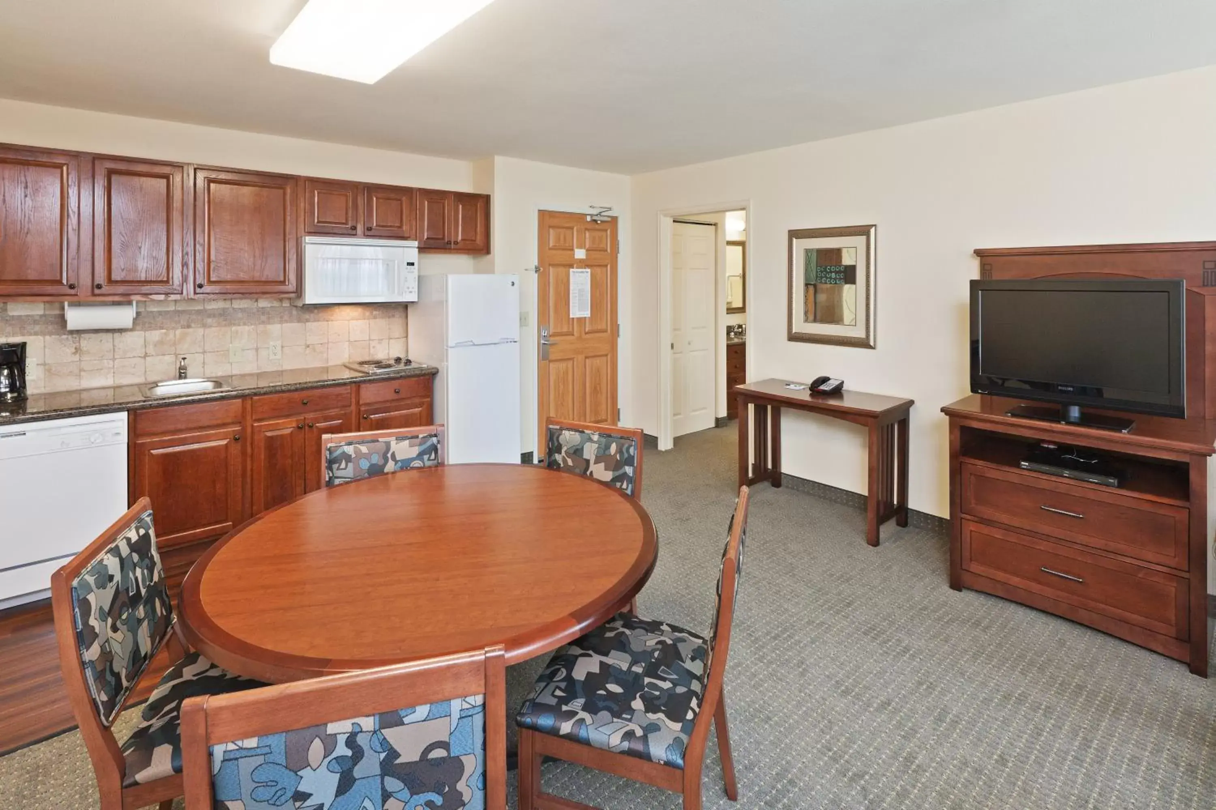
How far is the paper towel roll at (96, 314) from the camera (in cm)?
354.1
